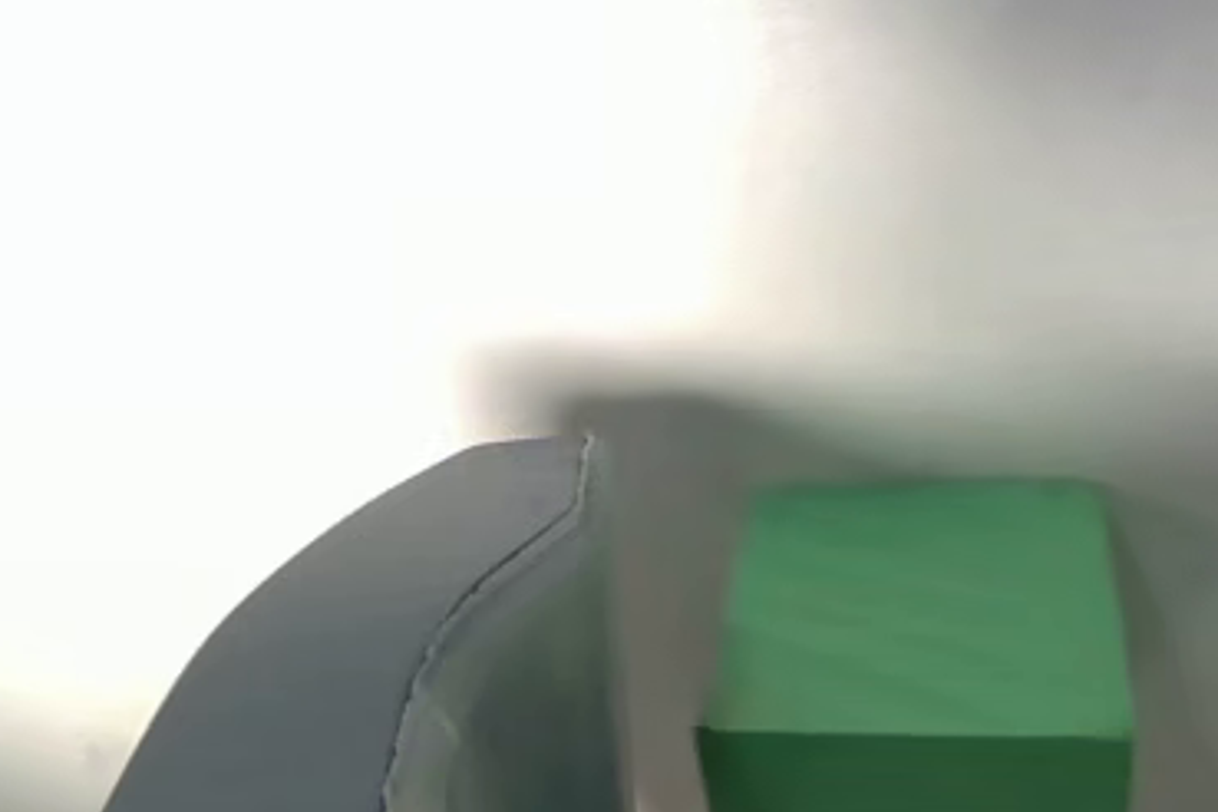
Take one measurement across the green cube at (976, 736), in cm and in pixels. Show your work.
Actual size ≈ 3.8 cm
Edges: (701, 736), (1130, 736)
Apparent size = 1130 - 701 = 429 px
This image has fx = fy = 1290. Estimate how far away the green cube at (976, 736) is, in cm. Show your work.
Distance = focal length * actual size / apparent size = 1290 * 3.8 / 429 = 11.4 cm
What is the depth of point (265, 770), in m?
0.084
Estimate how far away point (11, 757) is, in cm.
21.9
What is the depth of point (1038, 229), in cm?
12.5
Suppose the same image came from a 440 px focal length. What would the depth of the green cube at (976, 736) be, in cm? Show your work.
Distance = focal length * actual size / apparent size = 440 * 3.8 / 429 = 3.9 cm
